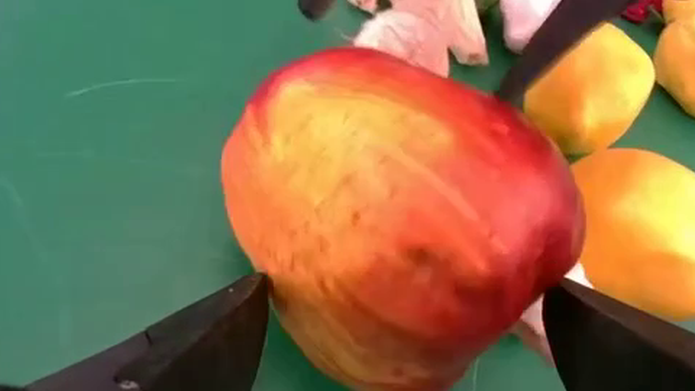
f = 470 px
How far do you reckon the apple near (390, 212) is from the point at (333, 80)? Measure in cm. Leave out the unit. 3.2
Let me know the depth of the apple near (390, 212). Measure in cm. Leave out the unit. 8.5
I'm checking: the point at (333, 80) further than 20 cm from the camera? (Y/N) N
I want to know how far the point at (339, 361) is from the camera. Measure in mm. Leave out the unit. 99
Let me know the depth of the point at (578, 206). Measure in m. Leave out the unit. 0.094
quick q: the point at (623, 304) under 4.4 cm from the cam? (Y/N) N
